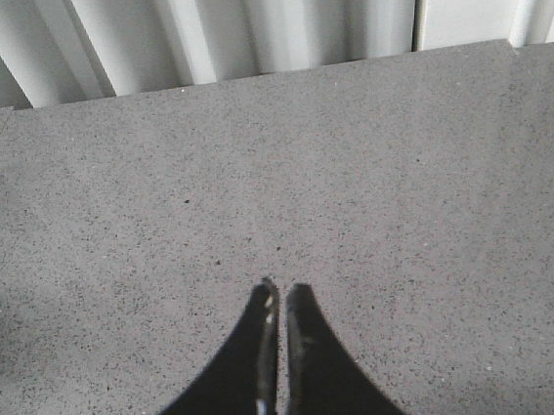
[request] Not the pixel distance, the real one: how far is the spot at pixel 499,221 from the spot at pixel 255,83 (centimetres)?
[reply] I'd say 35.7 cm.
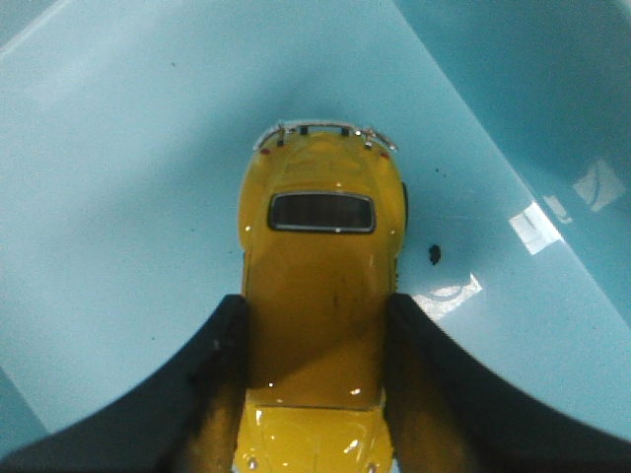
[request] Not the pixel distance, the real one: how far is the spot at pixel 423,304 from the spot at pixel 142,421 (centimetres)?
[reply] I'd say 14.0 cm.
